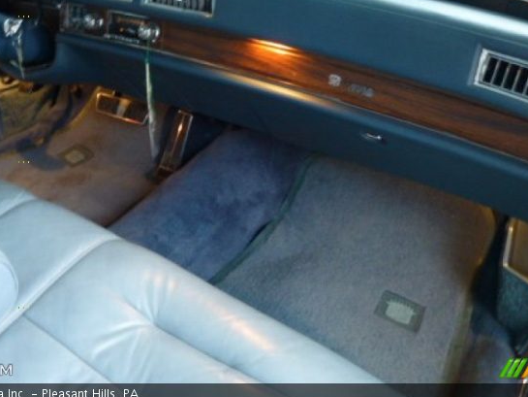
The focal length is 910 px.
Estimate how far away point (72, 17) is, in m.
1.998
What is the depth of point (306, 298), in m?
1.842
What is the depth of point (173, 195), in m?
2.046
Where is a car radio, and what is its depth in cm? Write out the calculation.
Location: (109, 24)
Endpoints: (62, 16), (160, 34)
Size in pixels = sqrt((160 - 62)**2 + (34 - 16)**2) = 100 px
Physical size ~ 21.1 cm
Depth = focal length * physical size / size in pixels = 910 * 21.1 / 100 = 192.0 cm
